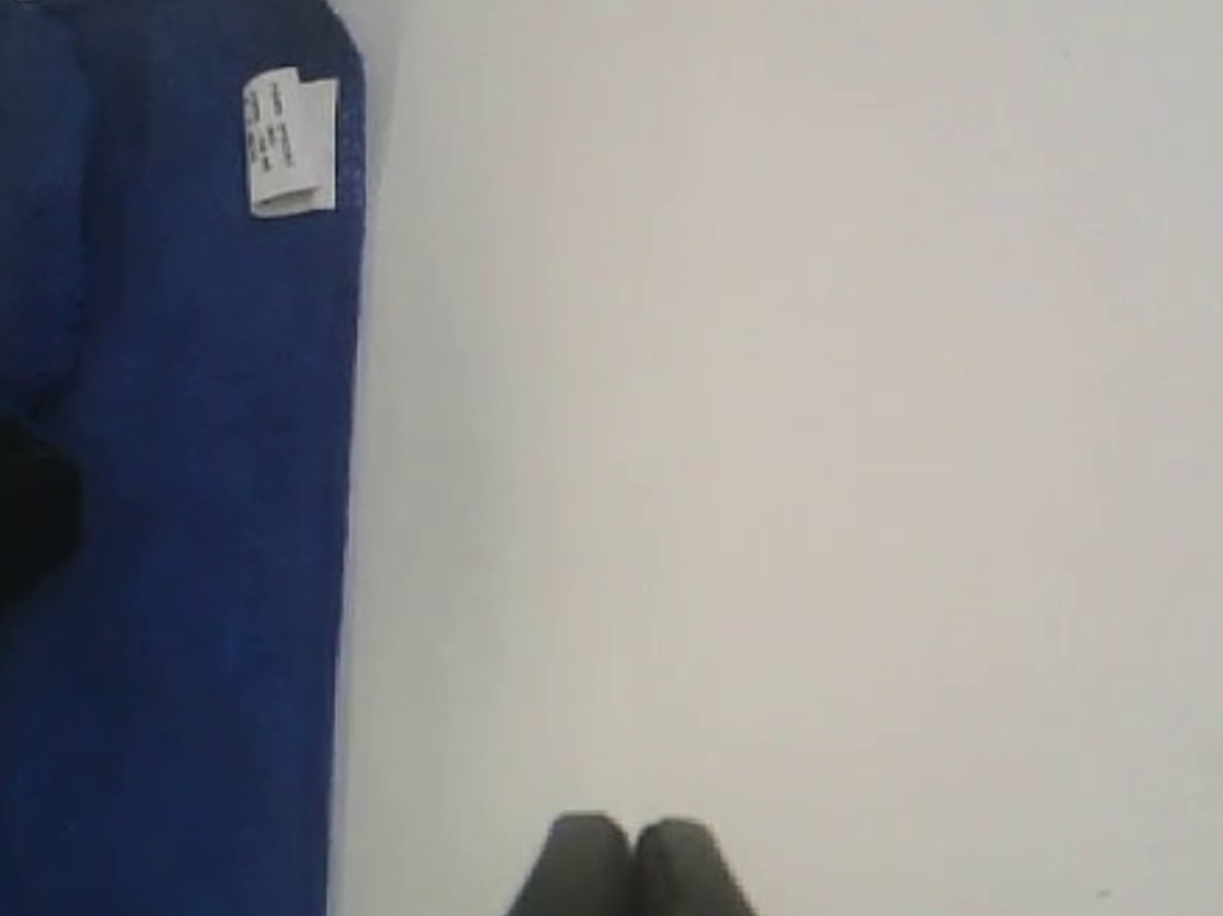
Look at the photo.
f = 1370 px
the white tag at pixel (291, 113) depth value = 10.8 in.
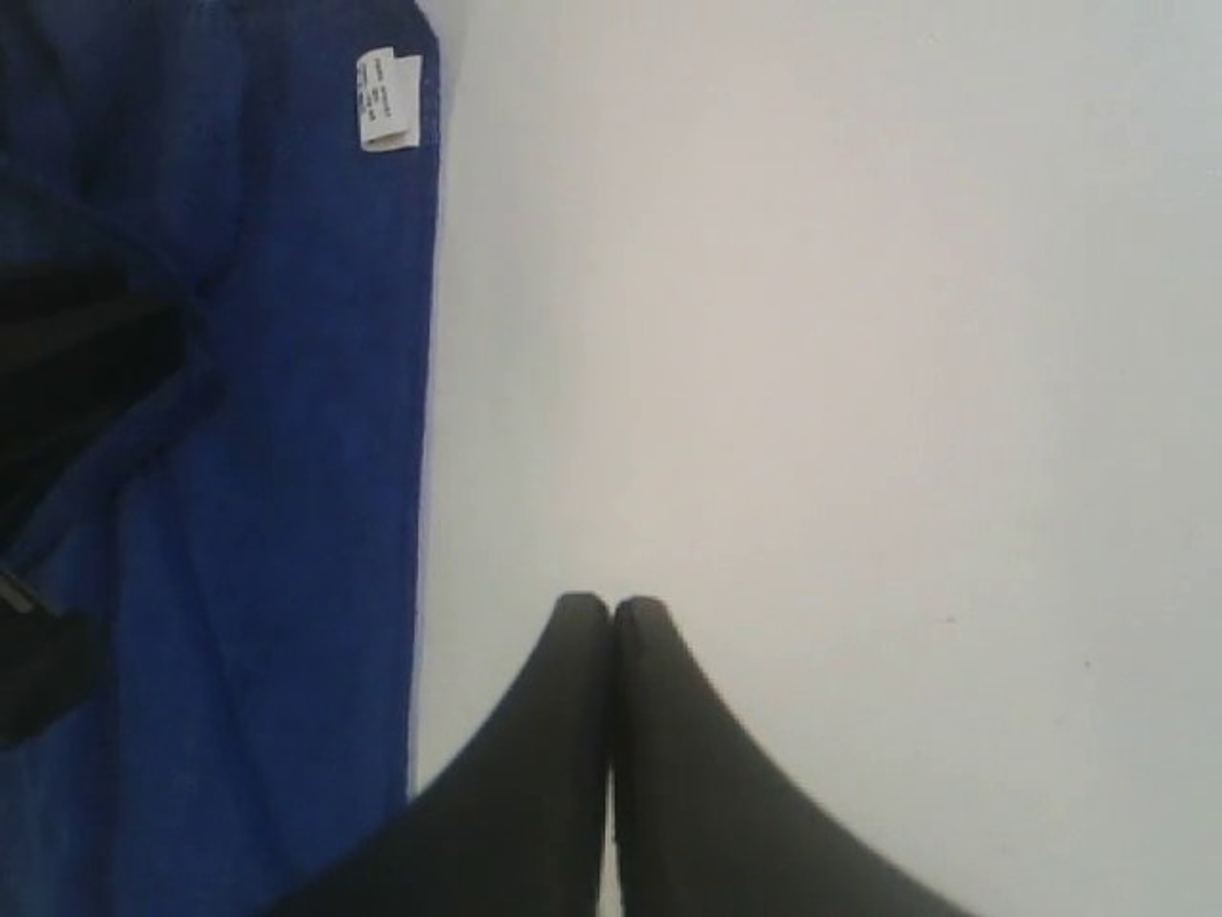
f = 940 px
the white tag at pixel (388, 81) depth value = 10.7 in.
